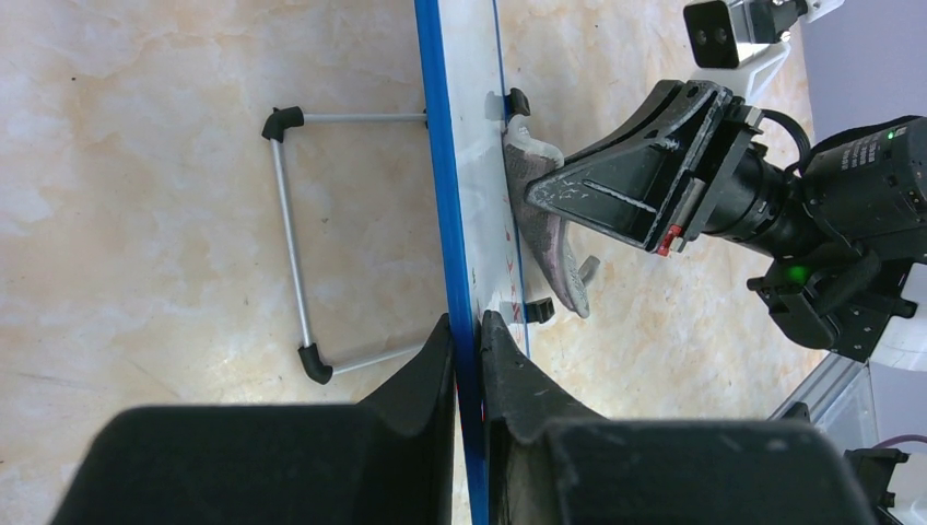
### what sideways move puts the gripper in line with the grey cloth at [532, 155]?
34 mm right

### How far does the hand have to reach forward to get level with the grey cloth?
Approximately 136 mm

